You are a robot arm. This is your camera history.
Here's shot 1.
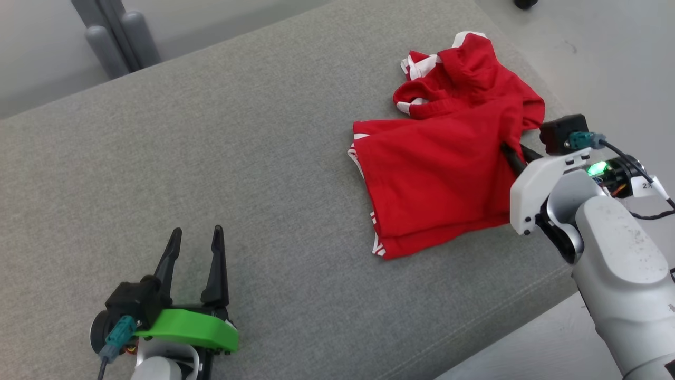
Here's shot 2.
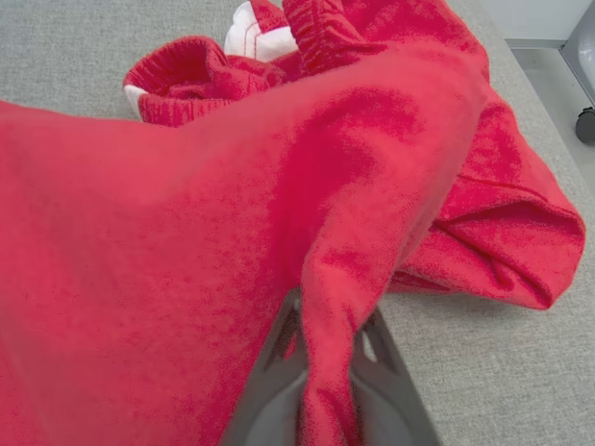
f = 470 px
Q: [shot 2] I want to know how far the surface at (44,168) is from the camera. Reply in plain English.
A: Estimated at 136 mm.
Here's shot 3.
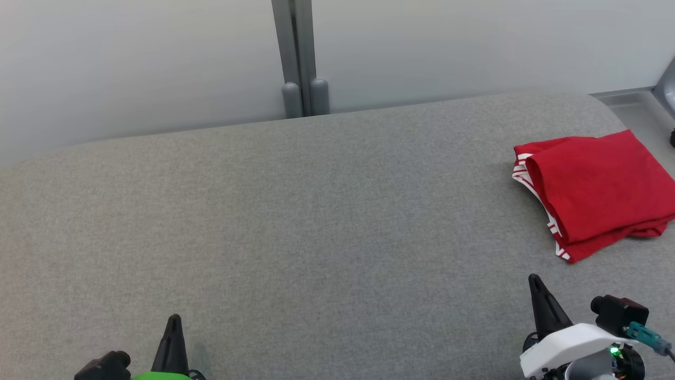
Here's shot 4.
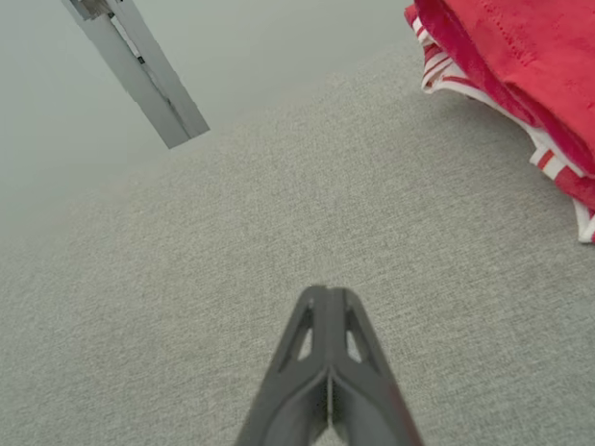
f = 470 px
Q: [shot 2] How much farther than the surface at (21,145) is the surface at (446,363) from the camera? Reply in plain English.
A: The surface at (446,363) is farther by 48 mm.
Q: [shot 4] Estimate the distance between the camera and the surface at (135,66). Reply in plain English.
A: Around 714 mm.
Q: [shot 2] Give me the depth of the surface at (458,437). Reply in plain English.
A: I'd say 172 mm.
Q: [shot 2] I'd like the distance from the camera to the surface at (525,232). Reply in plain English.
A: I'd estimate 184 mm.
